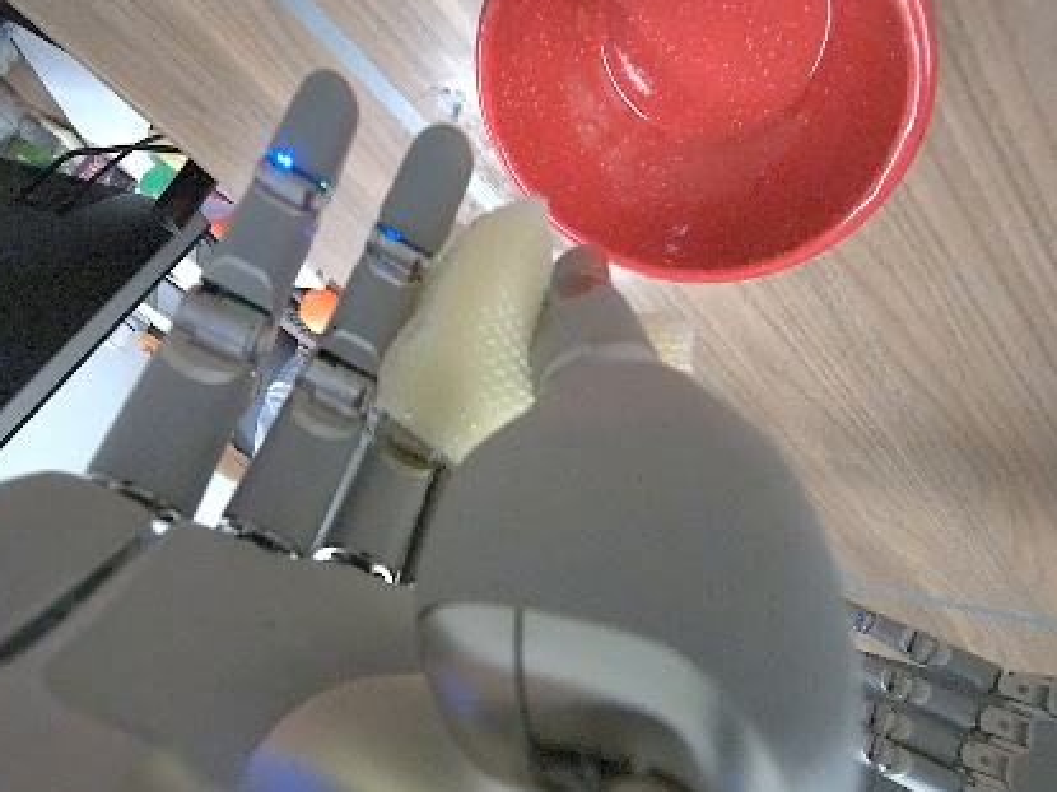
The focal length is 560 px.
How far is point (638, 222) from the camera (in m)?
0.279
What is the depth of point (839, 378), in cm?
35.5
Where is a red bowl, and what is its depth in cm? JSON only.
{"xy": [701, 98], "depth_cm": 25.0}
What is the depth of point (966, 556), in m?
0.448
